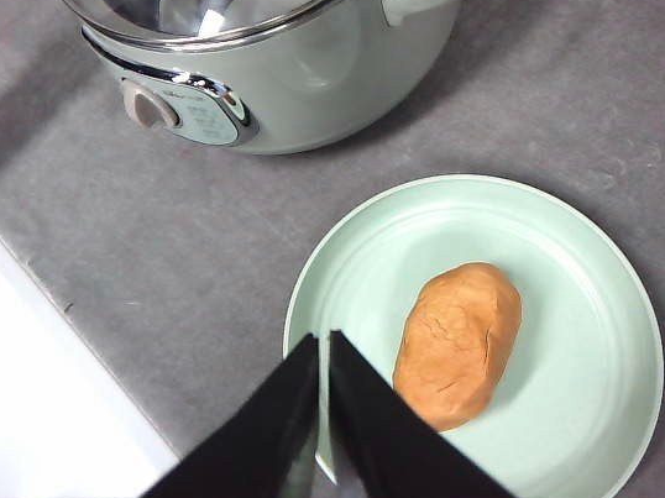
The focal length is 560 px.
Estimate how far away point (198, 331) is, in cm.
37.4
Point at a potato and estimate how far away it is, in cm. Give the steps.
Pixel: (459, 341)
Edge pixels: (407, 320), (506, 367)
Size in pixels = √((506 - 407)² + (367 - 320)²) = 110 px
Real size ≈ 5.4 cm
Depth = focal length × real size / size in pixels = 560 × 5.4 / 110 = 27.5 cm
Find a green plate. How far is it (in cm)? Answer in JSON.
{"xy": [584, 257], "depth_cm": 31.7}
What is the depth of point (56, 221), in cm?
43.4
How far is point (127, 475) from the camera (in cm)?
35.2
